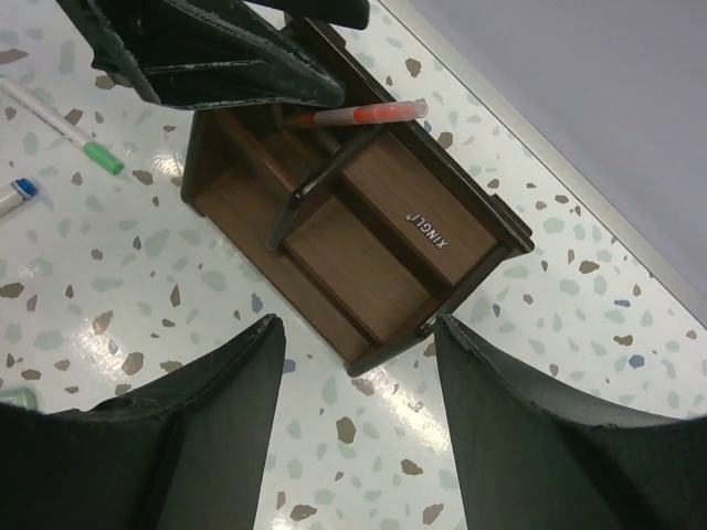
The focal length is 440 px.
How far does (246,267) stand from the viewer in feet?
1.186

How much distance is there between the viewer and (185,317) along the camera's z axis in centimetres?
35.0

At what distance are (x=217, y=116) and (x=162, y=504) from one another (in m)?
0.228

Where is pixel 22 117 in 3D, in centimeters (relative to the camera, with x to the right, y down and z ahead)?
(-28.2, -12.8, 35.7)

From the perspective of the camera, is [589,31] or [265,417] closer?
[265,417]

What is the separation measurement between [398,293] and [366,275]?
24 millimetres

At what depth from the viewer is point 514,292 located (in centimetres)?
38.8

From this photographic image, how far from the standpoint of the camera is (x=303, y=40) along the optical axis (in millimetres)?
252

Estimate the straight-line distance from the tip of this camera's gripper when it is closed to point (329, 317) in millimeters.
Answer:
173

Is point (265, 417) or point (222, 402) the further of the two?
point (265, 417)

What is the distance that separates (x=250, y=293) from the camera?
359 millimetres

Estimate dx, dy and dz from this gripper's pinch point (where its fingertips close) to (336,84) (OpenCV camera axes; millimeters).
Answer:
(-10, -97, 33)

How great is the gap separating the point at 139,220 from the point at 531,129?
1.200ft

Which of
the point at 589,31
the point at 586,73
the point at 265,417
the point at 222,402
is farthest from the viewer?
the point at 586,73

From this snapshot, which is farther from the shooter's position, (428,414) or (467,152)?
(467,152)

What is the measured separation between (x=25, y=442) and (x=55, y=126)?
404 millimetres

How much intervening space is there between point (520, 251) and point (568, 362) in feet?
0.638

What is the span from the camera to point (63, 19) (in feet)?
1.222

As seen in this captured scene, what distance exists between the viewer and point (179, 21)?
0.156 meters

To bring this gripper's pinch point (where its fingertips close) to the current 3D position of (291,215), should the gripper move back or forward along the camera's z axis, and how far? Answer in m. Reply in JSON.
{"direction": "forward", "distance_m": 0.104}

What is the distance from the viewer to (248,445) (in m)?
0.104

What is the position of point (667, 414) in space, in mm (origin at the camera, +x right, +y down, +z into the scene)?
(278, 130, 390)

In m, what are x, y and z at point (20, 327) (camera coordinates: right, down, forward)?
(-0.265, 0.043, 0.333)

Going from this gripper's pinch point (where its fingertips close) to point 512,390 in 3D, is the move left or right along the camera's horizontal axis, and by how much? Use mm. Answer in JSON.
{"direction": "right", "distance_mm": 30}

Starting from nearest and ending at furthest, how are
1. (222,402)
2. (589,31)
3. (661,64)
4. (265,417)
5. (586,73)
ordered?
(222,402)
(265,417)
(661,64)
(589,31)
(586,73)

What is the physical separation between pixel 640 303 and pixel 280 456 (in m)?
0.351

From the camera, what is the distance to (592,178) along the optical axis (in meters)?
0.420
